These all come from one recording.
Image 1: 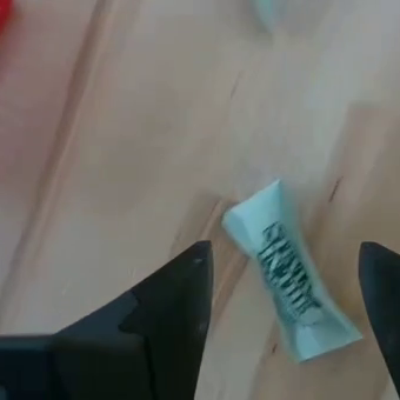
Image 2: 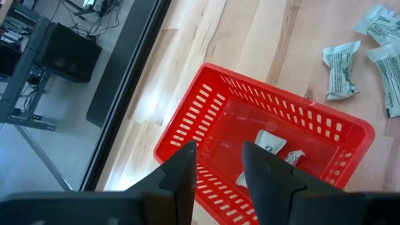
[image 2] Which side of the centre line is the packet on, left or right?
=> right
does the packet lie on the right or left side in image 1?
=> right
